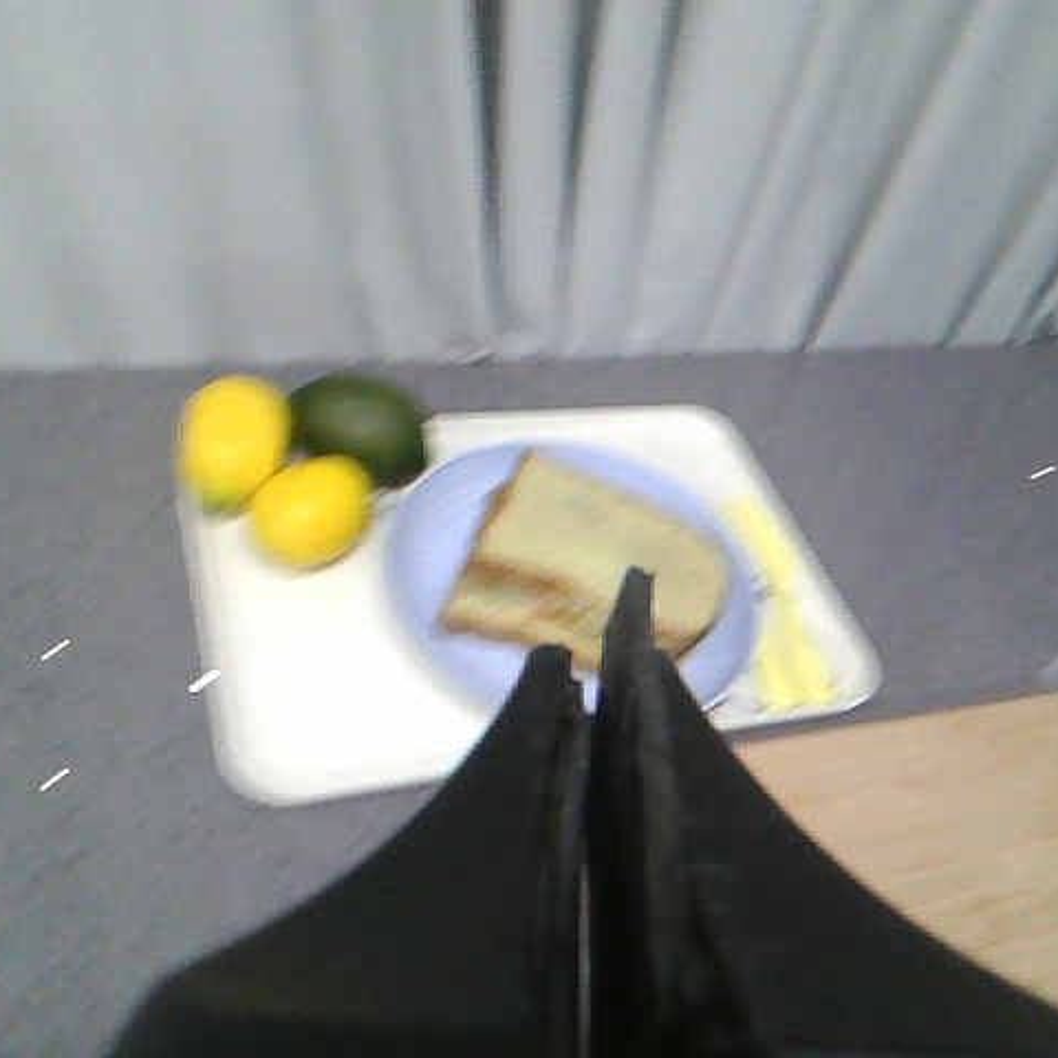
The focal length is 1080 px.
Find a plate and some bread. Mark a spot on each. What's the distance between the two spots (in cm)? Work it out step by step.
Plate: pixel (435, 523), depth ≈ 68.9 cm
Bread: pixel (560, 534), depth ≈ 62.7 cm
Difference across the image ≈ 8.3 cm
Depth difference = 68.9 - 62.7 = 6.2 cm
Distance = √(difference across the image² + depth difference²) = √(8.3² + 6.2²) = 10.4 cm
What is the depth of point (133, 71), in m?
0.586
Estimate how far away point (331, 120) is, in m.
0.644
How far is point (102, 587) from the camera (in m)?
0.602
